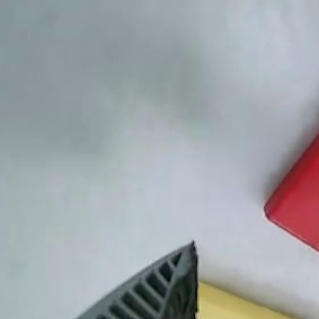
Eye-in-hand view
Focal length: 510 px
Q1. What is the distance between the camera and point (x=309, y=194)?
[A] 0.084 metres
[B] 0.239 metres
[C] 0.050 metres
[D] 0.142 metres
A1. D

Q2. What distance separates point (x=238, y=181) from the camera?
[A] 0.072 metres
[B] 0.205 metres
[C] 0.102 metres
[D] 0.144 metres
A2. D

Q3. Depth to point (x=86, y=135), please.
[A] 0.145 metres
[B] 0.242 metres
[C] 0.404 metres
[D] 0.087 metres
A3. A

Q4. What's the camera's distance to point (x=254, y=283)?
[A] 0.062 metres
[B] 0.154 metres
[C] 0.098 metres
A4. B

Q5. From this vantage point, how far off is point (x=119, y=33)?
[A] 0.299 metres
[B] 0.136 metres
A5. B

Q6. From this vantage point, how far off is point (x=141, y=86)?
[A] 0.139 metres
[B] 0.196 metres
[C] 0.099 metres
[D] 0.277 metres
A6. A

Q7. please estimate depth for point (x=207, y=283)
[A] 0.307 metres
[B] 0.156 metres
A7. B

